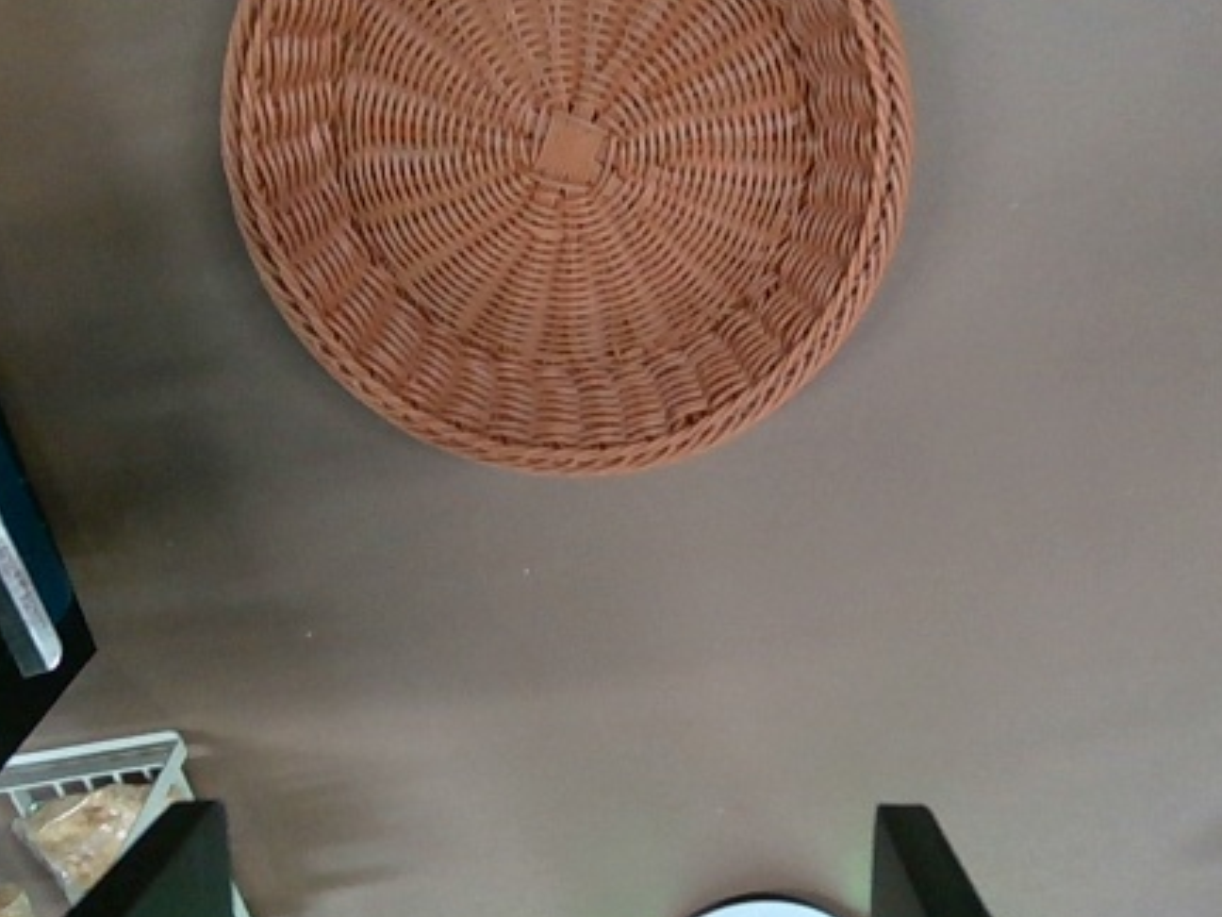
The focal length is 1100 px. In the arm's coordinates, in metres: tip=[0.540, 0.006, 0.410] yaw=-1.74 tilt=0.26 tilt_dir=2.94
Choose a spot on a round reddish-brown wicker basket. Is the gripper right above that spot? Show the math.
Round reddish-brown wicker basket: pixel (567, 89)
Spot straight below the gripper: (616, 240)
Error right in the image ≈ -0.021 m
Error up in the image ≈ 0.069 m
Image right, in the arm's axes = (cos(yaw), sin(yaw)) = (cos(-1.74), sin(-1.74)) = (-0.168, -0.986)
Image up, in the arm's axes = (-sin(yaw), cos(yaw)) = (0.986, -0.168)
Move = error right × image right + error up × image up = -0.021 × (-0.168, -0.986) + 0.069 × (0.986, -0.168) = (0.072, 0.009) m
Goal = tip + move = (0.540, 0.006) + (0.072, 0.009) = (0.612, 0.015) m
Distance to move = √(0.072² + 0.009²) = 0.073 m
Lined up (within 0.02 m)? 0.073 ≥ 0.02, so no
